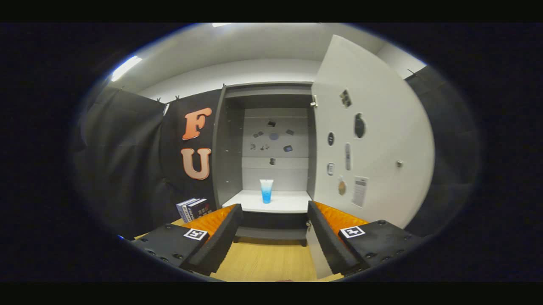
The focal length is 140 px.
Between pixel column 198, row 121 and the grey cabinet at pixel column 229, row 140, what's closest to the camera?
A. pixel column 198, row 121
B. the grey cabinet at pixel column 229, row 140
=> B.
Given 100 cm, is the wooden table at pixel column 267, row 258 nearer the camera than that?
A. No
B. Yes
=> B.
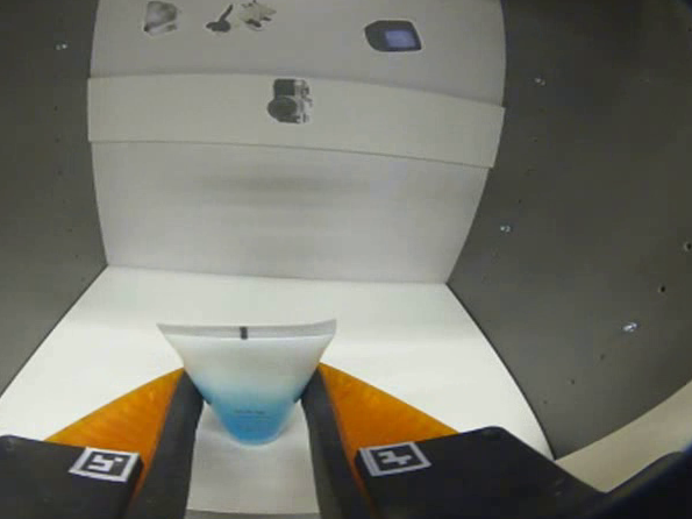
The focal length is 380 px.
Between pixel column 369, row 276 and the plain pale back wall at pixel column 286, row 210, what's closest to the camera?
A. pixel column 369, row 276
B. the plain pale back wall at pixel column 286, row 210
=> B.
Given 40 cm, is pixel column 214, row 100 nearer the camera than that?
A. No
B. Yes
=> B.
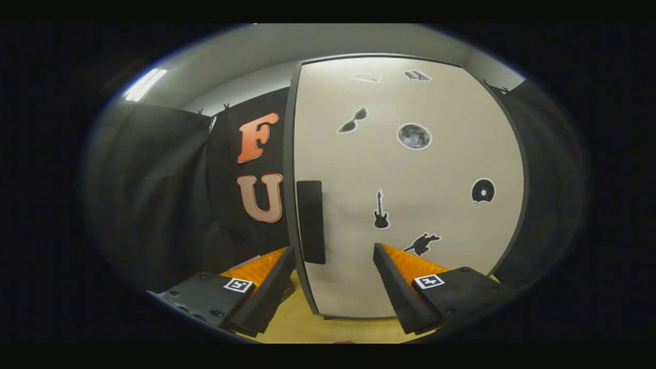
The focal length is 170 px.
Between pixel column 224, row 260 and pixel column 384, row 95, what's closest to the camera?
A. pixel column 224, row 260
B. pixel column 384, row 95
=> B.
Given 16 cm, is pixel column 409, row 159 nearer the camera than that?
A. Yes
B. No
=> B.
